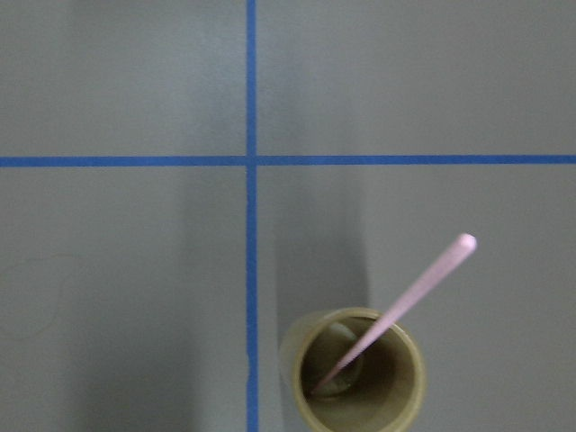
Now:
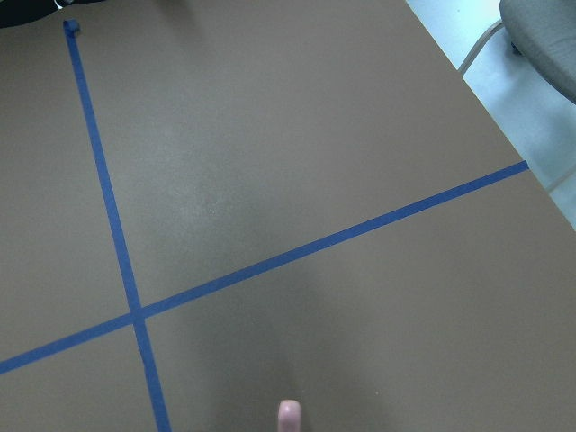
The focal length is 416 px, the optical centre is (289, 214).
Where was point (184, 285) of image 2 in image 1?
[295, 150]
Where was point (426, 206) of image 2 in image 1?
[522, 161]
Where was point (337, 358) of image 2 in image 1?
[404, 254]
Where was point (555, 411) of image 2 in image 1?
[560, 356]
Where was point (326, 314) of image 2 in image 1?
[406, 217]
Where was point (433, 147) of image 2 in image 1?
[549, 111]
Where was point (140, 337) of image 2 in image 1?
[249, 179]
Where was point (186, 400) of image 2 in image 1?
[274, 241]
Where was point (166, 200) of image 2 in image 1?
[299, 70]
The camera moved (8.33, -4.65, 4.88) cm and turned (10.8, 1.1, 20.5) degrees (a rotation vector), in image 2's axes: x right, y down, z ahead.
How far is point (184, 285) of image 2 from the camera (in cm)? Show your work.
Match in image 1: (295, 150)
Lens distortion: small
Corrected for the turn = (295, 150) rotated by (-10.8, -1.1, -20.5) degrees = (278, 231)
Shift in x = 278 - 184 = 94 px
Pixels from centre = 278 - 289 = -11 px
Depth = (focal length * move right - pixels from centre * move ahead) / shift = (416 * 8.33 - (-11) * 4.88) / 94 = (3465.28 - (-53.68)) / 94 = 3518.96 / 94 = 37.4 cm
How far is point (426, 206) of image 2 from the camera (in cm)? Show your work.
Match in image 1: (522, 161)
Lens distortion: small
Corrected for the turn = (522, 161) rotated by (-10.8, -1.1, -20.5) degrees = (488, 164)
Shift in x = 488 - 426 = 62 px
Pixels from centre = 488 - 289 = 199 px
Depth = (focal length * move right - pixels from centre * move ahead) / shift = (416 * 8.33 - 199 * 4.88) / 62 = (3465.28 - 971.12) / 62 = 2494.16 / 62 = 40.2 cm
